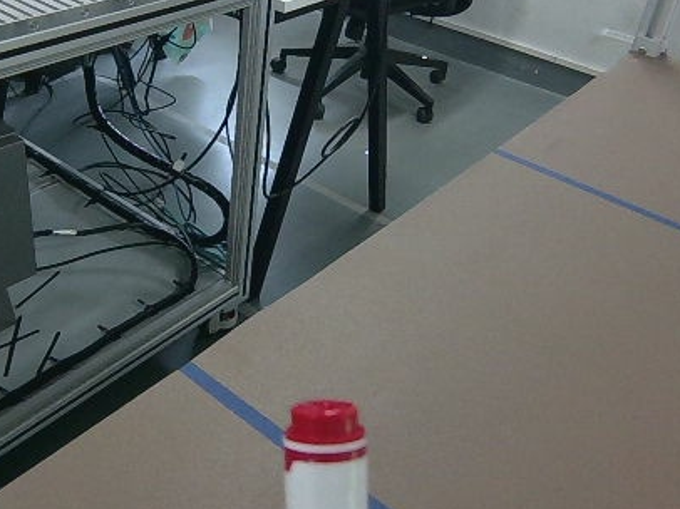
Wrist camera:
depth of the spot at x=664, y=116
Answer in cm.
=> 85.1
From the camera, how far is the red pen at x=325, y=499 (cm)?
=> 14.4
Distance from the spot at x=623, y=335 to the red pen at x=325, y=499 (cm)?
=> 44.7
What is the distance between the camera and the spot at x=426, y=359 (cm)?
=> 50.2
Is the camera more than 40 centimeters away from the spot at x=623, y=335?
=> Yes
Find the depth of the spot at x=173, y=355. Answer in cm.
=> 161.0
